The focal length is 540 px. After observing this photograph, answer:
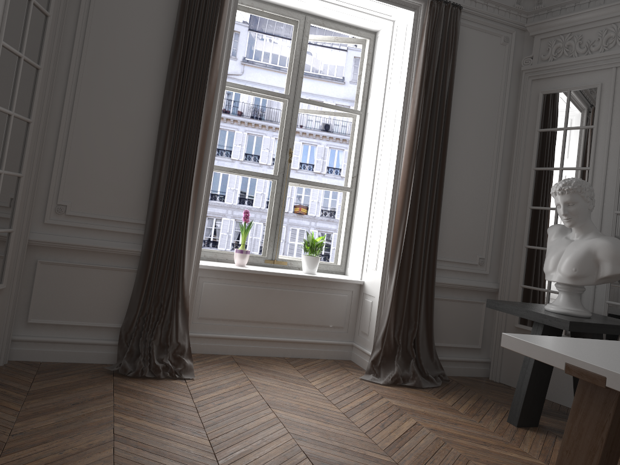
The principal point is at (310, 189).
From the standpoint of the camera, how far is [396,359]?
4.12 meters

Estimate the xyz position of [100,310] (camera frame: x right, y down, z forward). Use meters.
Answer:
(-1.41, 0.82, 3.62)

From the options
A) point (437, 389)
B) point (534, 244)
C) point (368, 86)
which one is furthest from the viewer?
point (368, 86)

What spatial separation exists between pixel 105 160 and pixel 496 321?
344 cm

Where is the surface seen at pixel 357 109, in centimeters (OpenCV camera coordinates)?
(46, -77, 520)

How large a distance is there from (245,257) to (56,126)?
68.9 inches

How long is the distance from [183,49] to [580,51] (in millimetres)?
3157

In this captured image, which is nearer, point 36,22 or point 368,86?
point 36,22

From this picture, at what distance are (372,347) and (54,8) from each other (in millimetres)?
3352

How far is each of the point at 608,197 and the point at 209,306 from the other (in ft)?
10.4

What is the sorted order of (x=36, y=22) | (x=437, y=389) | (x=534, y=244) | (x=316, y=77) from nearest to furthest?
(x=36, y=22)
(x=437, y=389)
(x=534, y=244)
(x=316, y=77)

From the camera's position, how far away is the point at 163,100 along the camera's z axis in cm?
374

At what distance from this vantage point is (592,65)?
4.27m

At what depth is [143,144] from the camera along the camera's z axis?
3741 millimetres

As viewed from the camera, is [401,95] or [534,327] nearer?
[534,327]

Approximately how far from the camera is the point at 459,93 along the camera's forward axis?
183 inches

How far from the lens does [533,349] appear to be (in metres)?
2.19

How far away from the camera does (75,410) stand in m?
2.76

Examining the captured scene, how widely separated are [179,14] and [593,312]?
373cm

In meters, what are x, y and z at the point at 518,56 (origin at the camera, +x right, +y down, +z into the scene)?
(1.90, -1.21, 4.89)

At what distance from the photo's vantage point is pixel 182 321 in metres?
3.69

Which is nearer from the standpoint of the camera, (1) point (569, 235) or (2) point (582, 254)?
(2) point (582, 254)

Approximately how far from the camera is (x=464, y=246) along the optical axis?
4644mm
